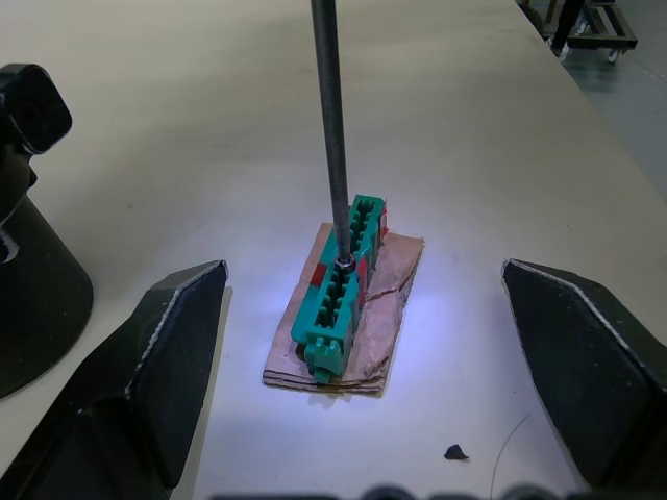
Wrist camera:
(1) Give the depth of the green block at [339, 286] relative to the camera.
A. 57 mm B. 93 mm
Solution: B. 93 mm
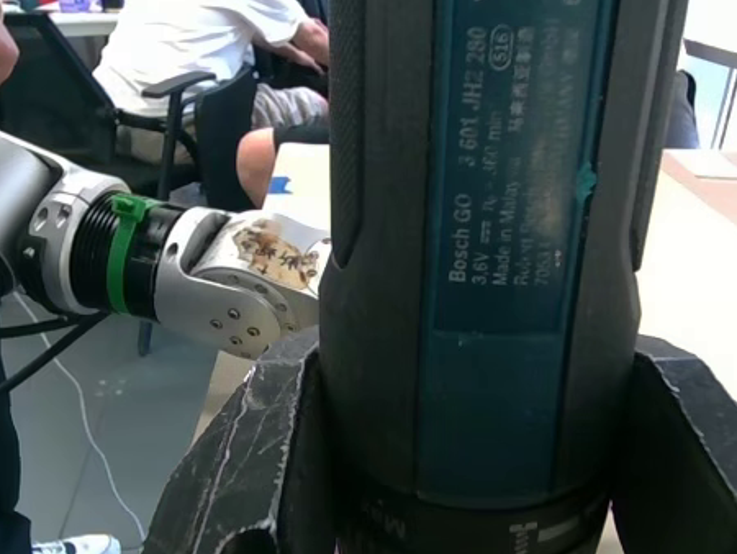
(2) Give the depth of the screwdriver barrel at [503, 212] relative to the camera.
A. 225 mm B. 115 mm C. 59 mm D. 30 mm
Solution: C. 59 mm
